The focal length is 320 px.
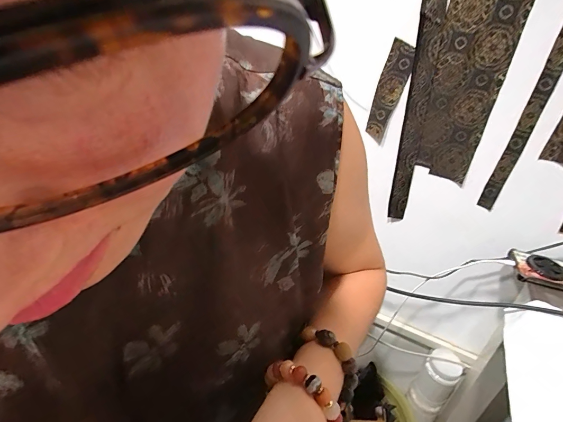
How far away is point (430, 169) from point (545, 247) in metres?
0.24

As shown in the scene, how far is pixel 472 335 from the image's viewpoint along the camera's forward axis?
2.311 feet

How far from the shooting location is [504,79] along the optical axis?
0.48 metres

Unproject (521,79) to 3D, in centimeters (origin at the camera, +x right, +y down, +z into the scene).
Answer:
(37.2, -20.4, 46.3)

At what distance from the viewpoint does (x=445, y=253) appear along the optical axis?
0.62 m

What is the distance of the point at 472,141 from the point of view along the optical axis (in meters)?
0.54

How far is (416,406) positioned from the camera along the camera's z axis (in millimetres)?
754

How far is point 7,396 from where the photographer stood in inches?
7.30

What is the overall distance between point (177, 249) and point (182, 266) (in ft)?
0.04

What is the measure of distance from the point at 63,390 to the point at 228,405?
0.377 feet

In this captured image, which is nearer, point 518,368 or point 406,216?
point 518,368

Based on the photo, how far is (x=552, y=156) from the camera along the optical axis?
0.48m

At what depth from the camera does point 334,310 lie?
319mm

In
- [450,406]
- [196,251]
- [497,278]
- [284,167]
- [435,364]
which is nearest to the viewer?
[196,251]

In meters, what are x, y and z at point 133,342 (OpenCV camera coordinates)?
(-0.087, 0.079, 0.202)

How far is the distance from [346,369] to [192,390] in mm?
119

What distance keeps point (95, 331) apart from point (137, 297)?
2.4cm

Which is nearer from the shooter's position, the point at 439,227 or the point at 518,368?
the point at 518,368

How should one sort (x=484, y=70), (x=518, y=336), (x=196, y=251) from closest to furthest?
(x=196, y=251), (x=518, y=336), (x=484, y=70)

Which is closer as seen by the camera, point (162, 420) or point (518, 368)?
point (162, 420)

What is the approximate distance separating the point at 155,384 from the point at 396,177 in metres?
0.55

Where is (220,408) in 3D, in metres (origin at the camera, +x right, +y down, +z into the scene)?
(-0.046, 0.152, 0.253)

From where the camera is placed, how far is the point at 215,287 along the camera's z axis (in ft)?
0.72
